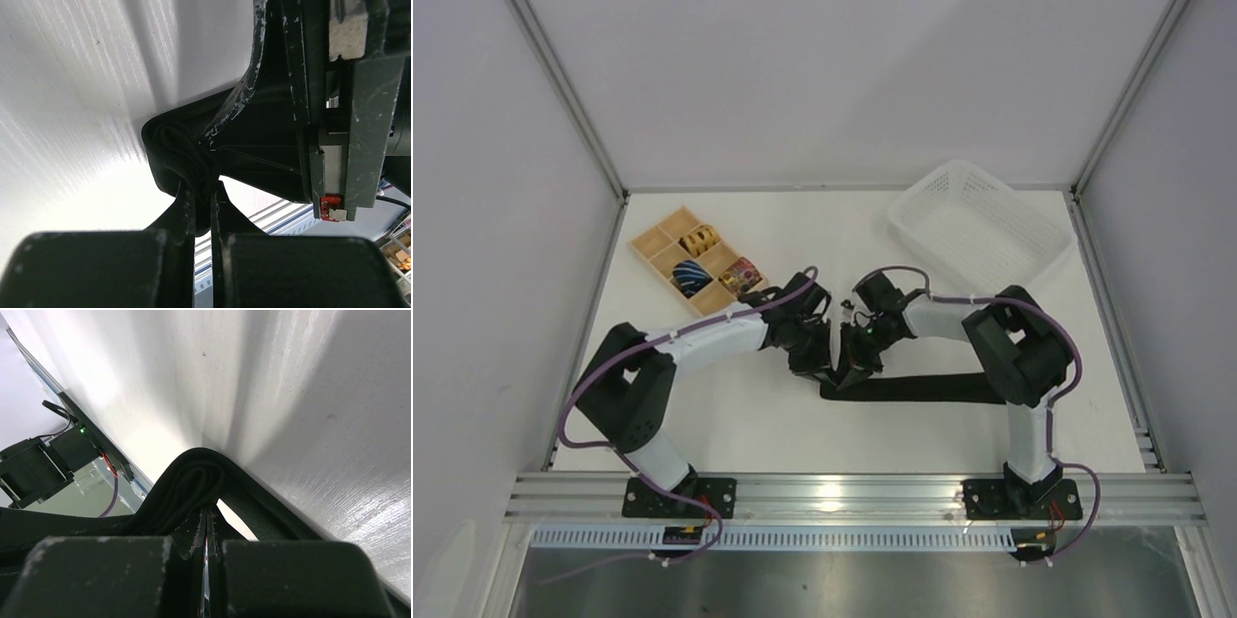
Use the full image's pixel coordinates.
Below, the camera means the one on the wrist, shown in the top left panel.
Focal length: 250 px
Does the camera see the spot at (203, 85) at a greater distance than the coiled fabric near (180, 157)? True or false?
True.
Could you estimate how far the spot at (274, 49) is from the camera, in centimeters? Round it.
9
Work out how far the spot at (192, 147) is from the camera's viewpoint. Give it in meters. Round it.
0.14
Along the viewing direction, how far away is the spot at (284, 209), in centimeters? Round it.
33
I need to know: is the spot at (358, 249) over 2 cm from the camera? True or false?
True.
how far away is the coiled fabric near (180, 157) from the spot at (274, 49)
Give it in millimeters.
75
